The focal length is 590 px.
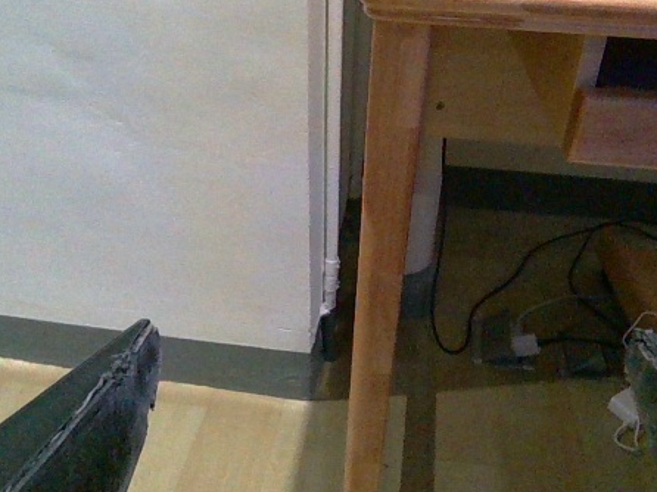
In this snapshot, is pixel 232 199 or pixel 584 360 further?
pixel 584 360

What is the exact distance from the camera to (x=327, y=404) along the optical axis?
102.5cm

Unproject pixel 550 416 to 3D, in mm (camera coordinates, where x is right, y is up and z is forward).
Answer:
(377, -289, 1000)

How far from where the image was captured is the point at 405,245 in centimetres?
46.7

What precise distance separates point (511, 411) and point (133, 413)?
1013 mm

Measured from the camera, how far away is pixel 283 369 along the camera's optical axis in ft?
3.325

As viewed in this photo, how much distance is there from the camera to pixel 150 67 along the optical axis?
0.742 metres

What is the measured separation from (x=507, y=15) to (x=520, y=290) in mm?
1011

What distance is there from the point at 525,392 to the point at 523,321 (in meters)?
0.195

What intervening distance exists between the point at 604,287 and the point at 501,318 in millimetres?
287

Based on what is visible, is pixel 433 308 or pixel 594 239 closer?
pixel 433 308

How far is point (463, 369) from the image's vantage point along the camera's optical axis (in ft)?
3.586

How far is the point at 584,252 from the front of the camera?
1407mm

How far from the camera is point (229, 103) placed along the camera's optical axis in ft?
2.486

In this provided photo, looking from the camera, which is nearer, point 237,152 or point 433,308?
point 237,152

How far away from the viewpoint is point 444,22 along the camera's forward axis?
1.184 ft

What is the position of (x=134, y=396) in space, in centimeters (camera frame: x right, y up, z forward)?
(-3.0, -2.3, 9.2)

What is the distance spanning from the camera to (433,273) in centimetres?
116.9

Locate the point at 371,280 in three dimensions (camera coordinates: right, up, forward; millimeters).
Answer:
(35, -28, 481)

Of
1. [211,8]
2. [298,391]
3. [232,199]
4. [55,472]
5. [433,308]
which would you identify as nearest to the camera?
[55,472]

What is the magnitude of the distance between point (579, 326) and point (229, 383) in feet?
2.305

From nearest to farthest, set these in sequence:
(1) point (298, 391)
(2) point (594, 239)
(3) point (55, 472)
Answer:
1. (3) point (55, 472)
2. (1) point (298, 391)
3. (2) point (594, 239)

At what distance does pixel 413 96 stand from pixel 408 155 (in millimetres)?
44
